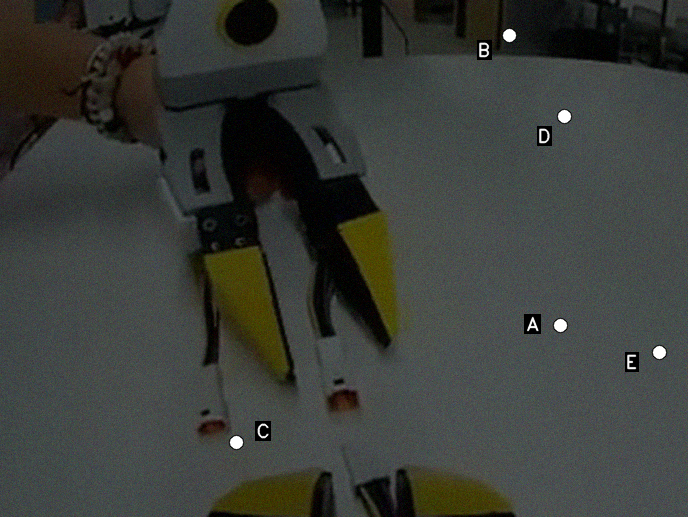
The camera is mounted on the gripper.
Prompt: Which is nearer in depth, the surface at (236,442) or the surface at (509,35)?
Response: The surface at (236,442)

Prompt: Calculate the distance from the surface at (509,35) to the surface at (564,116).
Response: Approx. 491.0cm

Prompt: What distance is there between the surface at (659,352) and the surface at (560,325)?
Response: Approx. 4.8cm

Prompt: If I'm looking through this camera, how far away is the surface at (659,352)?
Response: Approx. 15.4cm

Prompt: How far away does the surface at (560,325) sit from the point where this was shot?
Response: Approx. 17.3cm

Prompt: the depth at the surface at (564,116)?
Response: Approx. 39.4cm

